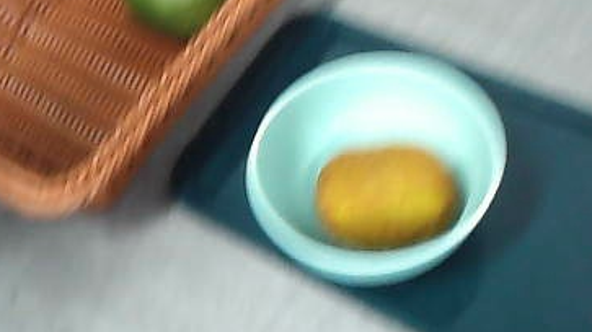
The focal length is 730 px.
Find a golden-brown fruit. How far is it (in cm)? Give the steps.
Location: (388, 196)
Endpoints: (315, 197), (459, 197)
Span in the image = 459 - 315 = 144 px
True span ~ 7.0 cm
Distance = focal length * true span / span in the image = 730 * 7.0 / 144 = 35.5 cm
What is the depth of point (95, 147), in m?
0.456
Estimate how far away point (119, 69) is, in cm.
47.9
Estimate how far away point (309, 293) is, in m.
0.397
